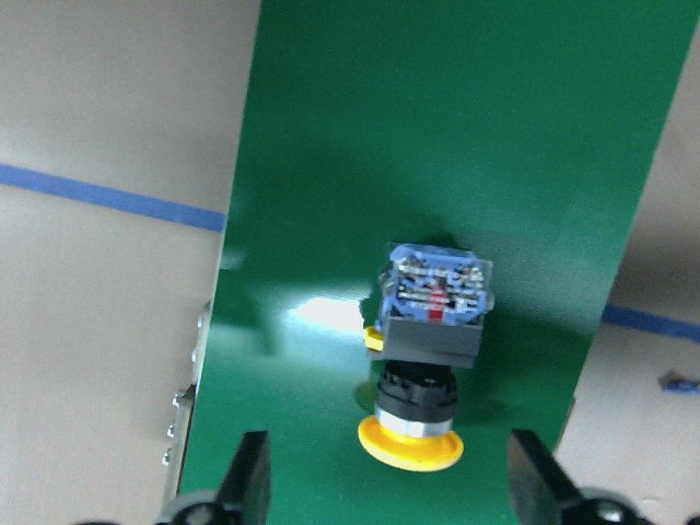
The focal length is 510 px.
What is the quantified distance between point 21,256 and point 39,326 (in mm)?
39

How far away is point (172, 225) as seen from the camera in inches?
10.28

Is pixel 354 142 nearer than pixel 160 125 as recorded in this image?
Yes

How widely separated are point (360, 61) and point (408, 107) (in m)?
0.02

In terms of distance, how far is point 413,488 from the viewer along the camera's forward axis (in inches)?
8.35

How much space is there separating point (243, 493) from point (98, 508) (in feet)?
0.78

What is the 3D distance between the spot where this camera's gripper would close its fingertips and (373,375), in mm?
42

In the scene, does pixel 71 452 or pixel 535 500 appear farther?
pixel 71 452

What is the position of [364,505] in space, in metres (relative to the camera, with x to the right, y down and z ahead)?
(0.004, 0.103, 0.214)

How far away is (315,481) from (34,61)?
0.24 m

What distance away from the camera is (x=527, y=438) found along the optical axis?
0.471 ft

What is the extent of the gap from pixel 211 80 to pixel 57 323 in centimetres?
15.3

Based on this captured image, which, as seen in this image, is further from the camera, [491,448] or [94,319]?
[94,319]

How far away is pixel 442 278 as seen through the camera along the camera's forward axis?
176 mm

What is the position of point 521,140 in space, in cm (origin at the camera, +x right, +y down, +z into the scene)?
(6.0, -4.4, 18.1)

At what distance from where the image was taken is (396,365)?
182 millimetres

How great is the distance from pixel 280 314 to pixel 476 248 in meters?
0.08

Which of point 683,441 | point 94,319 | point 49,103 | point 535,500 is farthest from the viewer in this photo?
point 683,441

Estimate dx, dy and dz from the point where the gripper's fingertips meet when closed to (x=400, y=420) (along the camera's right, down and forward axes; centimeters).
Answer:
(0.4, -0.4, 1.5)

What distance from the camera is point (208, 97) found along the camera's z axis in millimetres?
248

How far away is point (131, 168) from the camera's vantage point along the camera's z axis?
255 mm

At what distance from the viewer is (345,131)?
179 mm

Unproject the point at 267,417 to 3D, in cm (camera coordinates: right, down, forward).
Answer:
(-3.5, 6.2, 20.3)

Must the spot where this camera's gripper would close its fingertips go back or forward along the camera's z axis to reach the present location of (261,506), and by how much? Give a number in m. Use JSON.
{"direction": "back", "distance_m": 0.027}

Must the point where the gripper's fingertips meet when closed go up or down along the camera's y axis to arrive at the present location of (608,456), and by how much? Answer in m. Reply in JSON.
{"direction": "down", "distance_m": 0.055}

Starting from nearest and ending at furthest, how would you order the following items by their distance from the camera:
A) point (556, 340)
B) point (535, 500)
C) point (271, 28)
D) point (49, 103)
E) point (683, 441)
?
point (535, 500) → point (271, 28) → point (556, 340) → point (49, 103) → point (683, 441)

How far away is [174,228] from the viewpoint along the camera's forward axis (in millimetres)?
261
